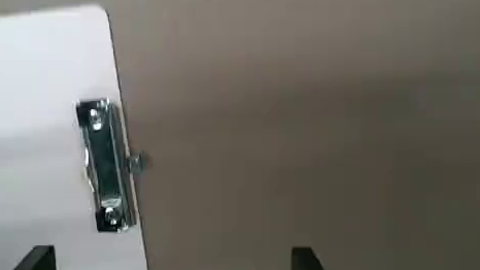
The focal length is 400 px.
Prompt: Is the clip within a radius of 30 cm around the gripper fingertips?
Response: Yes

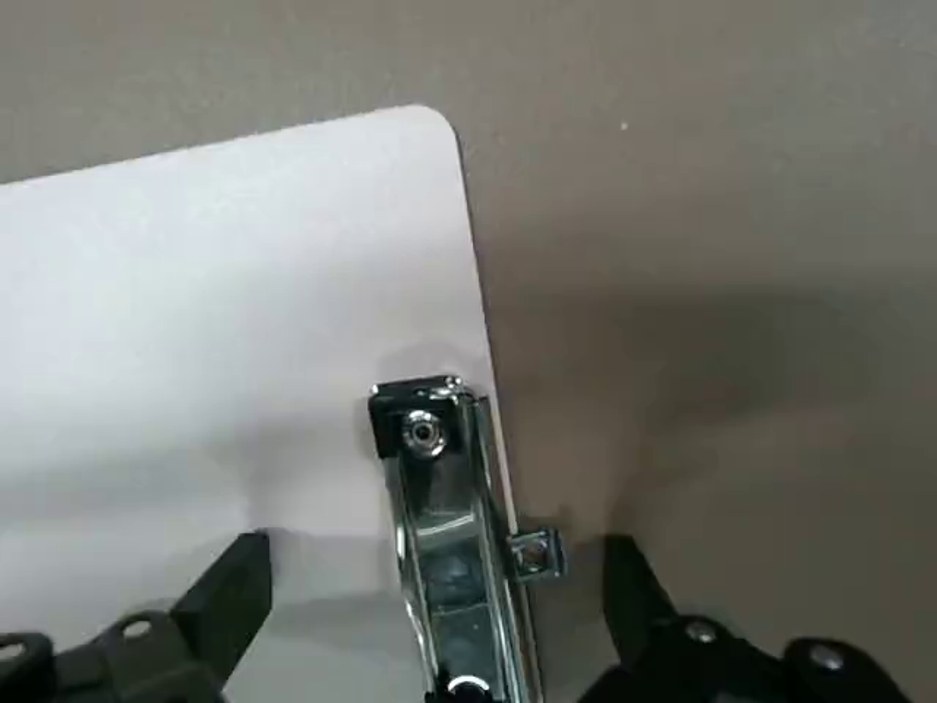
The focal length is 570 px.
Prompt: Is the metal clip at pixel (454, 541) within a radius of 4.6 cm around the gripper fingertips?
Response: Yes

